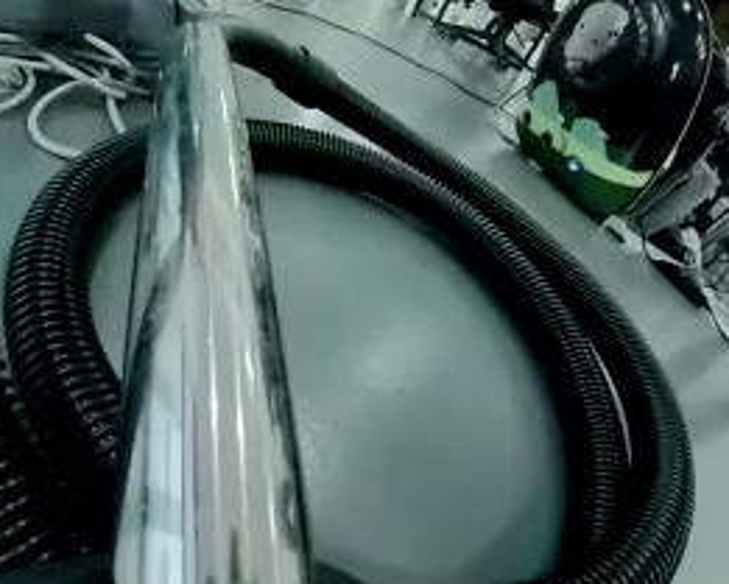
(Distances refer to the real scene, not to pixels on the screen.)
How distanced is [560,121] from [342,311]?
676 mm

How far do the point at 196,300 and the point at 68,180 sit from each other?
0.593 feet

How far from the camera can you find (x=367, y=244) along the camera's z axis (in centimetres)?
34.5

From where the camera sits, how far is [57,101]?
0.289 m

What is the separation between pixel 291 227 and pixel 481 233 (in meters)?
0.167

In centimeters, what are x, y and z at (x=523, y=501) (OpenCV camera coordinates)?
(10.0, 11.8, 24.2)

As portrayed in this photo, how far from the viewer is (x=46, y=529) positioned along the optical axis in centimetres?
8.3

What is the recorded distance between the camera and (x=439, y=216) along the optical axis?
388 millimetres

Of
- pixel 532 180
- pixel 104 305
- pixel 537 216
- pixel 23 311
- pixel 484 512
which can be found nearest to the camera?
pixel 23 311

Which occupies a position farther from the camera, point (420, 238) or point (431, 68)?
point (431, 68)

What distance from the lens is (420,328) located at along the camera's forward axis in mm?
301

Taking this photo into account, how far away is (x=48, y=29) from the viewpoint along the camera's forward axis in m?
0.280

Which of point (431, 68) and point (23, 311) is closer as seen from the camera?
point (23, 311)

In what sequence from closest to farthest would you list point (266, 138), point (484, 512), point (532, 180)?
point (484, 512) < point (266, 138) < point (532, 180)

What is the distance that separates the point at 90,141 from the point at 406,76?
2.735 feet

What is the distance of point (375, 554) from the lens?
0.568 feet

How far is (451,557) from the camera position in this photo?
0.629 ft

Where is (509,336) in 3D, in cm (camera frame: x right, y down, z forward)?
(11.7, 3.4, 35.4)

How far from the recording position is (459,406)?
0.267 metres

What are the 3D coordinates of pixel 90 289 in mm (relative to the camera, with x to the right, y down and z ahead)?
(-139, -4, 187)

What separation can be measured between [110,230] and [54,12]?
0.249m

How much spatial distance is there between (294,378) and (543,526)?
17.3 cm

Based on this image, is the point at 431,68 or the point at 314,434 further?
the point at 431,68
